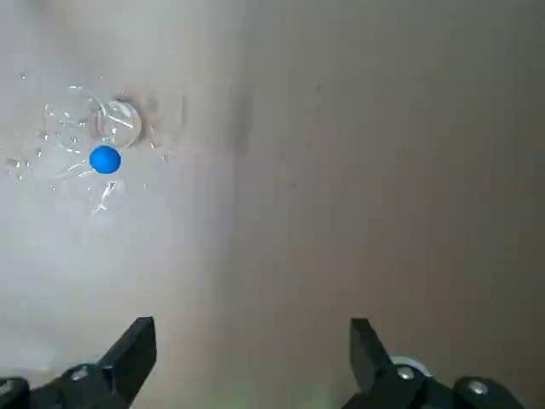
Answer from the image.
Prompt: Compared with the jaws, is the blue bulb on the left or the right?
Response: left

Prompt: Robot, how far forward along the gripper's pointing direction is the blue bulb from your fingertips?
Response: about 24.0 cm

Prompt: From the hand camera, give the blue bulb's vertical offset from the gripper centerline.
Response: up by 8.2 cm

